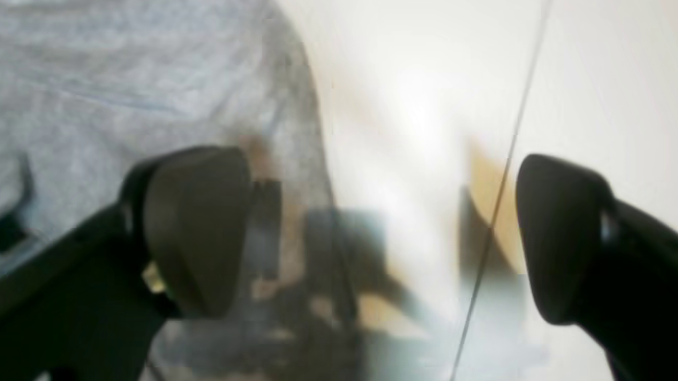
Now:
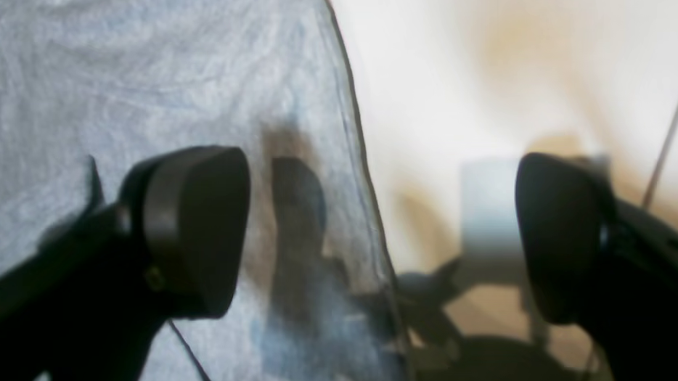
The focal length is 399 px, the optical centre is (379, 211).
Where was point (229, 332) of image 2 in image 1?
hidden
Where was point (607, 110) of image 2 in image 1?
[469, 140]
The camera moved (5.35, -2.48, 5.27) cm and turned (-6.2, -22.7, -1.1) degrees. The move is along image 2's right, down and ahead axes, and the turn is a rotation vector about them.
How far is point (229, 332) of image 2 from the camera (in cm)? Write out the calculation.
Match in image 1: hidden, so can't triangulate
Depth by eye ≈ 16.1 cm
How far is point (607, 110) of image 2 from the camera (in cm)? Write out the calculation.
Match in image 1: (469, 140)
Lens distortion: small
Corrected for the turn = (469, 140) rotated by (6.2, 22.7, 1.1) degrees = (671, 78)
Shift in x = 671 - 607 = 64 px
Pixels from centre = 671 - 379 = 292 px
Depth = (focal length × move right - pixels from centre × move ahead) / shift = (399 × 5.35 - 292 × 5.27) / 64 = (2134.65 - 1538.84) / 64 = 595.81 / 64 = 9.3 cm
